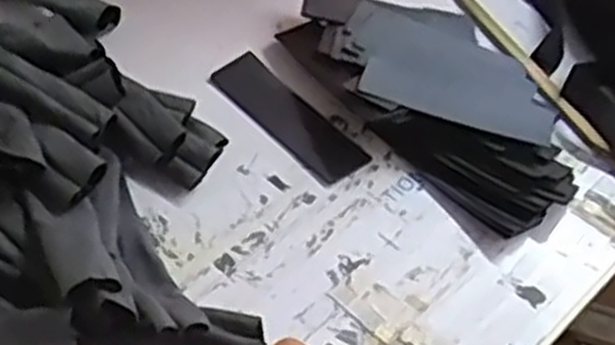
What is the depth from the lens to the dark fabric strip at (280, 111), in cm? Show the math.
Opposite edges: (228, 63), (351, 175)
Real size across the view ≈ 13.5 cm
Size in the image = √((351 − 228)² + (175 − 63)²) = 166 px
Focal length ≈ 840 px
Distance from the camera = focal length × real size ÷ size in the image = 840 × 13.5 ÷ 166 = 68.3 cm
